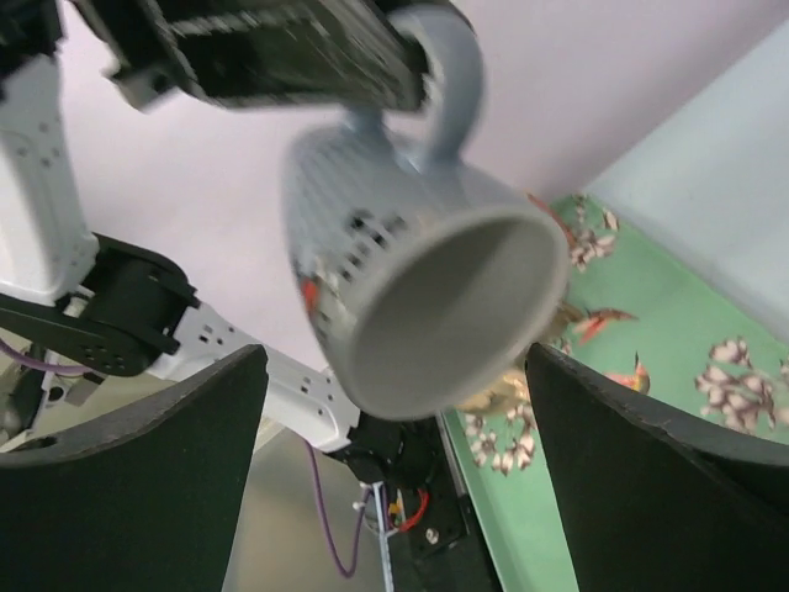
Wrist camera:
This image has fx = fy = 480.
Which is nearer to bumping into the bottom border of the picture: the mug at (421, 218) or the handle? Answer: The mug.
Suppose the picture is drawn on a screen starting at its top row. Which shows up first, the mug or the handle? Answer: The handle.
